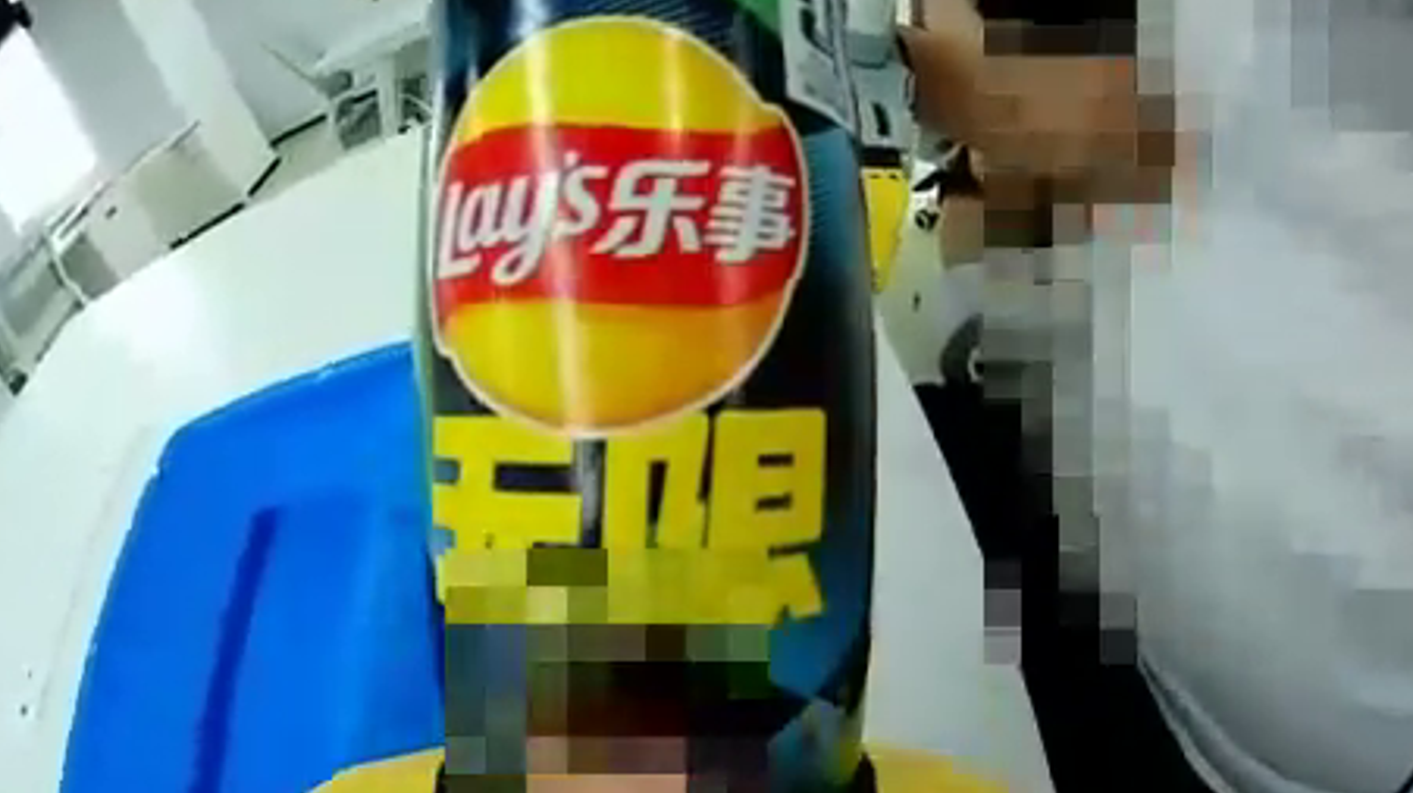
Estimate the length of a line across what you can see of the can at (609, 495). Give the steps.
Actual size ≈ 5.3 cm
Edge pixels: (430, 495), (872, 495)
Size in the image = 872 - 430 = 442 px
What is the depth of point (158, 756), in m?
0.204
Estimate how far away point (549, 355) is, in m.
0.068
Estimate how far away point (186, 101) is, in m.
2.719
